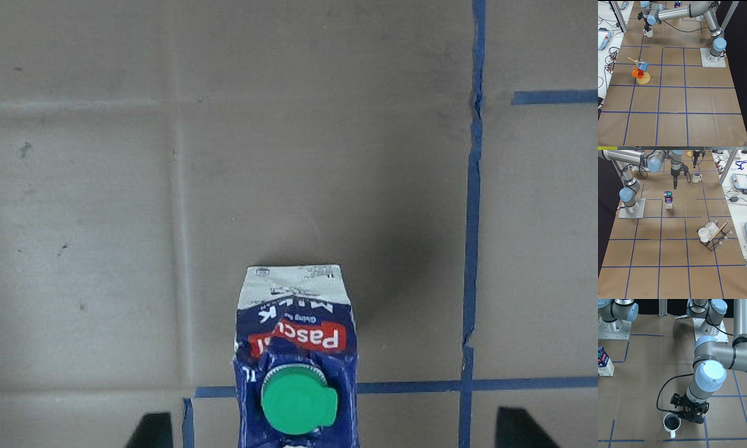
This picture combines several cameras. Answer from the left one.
Measured at the fingertips, my distance to the milk at (295, 403) is 88 mm.
